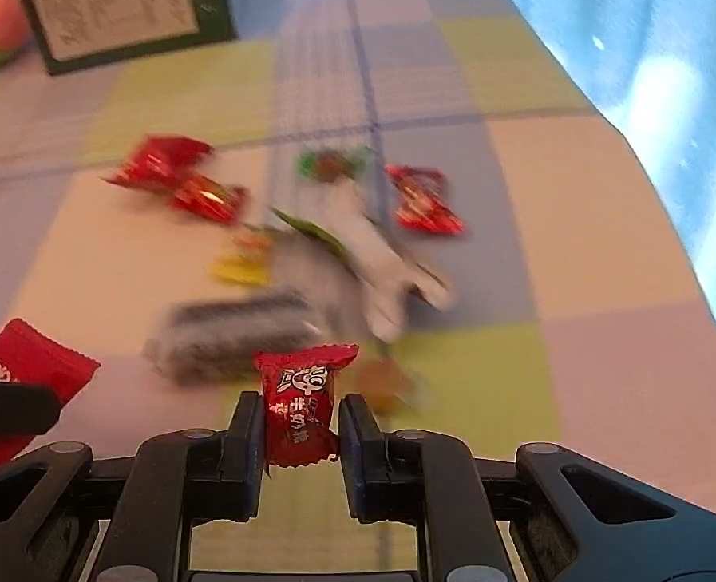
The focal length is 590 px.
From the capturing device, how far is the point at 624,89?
0.785 meters

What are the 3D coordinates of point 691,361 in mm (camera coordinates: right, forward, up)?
(164, 259, -35)

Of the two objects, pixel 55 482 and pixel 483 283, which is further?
pixel 483 283

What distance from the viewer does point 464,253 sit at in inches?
12.63

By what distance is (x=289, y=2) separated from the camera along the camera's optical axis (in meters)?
0.580

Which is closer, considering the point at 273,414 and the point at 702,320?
the point at 273,414

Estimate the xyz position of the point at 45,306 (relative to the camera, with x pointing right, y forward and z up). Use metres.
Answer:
(-0.184, 0.320, -0.010)

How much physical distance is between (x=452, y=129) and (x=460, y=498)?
0.350 meters

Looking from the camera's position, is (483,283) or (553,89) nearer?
(483,283)

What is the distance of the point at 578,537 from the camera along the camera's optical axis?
0.066 meters

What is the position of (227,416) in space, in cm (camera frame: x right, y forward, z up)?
(-5.9, 26.5, -5.8)

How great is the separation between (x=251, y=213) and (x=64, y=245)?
0.414 ft

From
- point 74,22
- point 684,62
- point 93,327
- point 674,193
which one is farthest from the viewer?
point 674,193

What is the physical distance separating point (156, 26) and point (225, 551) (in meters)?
0.477

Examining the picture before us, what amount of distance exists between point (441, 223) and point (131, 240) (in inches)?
7.39

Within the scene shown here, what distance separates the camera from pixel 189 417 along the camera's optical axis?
265 mm

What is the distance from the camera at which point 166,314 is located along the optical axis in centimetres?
28.5

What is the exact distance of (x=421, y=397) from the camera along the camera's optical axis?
26.4 cm

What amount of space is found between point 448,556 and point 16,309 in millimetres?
335

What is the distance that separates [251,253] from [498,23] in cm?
35.2

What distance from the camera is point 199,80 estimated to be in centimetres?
47.9

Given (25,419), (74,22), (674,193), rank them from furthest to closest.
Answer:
(674,193) > (74,22) > (25,419)

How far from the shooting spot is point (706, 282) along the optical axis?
3.160 feet
